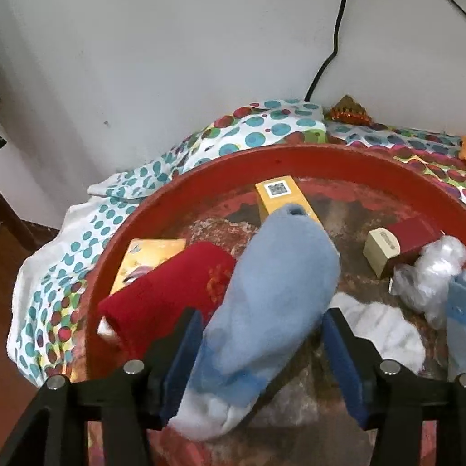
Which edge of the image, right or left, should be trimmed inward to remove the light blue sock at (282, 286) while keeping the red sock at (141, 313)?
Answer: right
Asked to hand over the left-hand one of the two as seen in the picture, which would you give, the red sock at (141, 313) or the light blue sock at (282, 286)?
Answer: the red sock
